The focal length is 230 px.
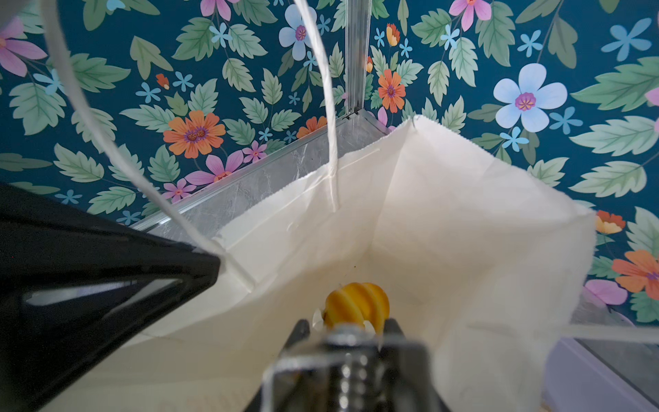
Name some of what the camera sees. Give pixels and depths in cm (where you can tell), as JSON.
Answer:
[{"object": "striped bun", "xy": [356, 304], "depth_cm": 20.8}, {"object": "paper bag", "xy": [445, 220]}]

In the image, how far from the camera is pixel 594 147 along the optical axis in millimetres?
292

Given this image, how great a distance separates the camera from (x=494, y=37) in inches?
12.67

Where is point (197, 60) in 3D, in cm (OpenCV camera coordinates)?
(-24.0, -21.0, 37.5)

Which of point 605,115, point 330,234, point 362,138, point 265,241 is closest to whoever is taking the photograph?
point 265,241

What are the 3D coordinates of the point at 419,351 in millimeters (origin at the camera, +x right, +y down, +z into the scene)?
(25, 47, 76)

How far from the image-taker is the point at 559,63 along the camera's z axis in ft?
0.924

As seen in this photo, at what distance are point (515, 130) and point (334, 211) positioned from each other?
13.76 inches

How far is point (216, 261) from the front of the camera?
0.111m

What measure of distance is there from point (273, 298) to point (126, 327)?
8.8 cm

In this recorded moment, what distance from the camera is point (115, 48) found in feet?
1.024

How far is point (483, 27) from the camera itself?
1.069 ft

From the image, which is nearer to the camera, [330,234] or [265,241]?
[265,241]

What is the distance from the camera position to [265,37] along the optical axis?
415 mm

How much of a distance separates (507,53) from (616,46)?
10.7cm

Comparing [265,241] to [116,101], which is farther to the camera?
[116,101]

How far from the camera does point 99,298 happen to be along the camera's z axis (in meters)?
0.094

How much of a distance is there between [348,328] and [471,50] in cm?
41.6
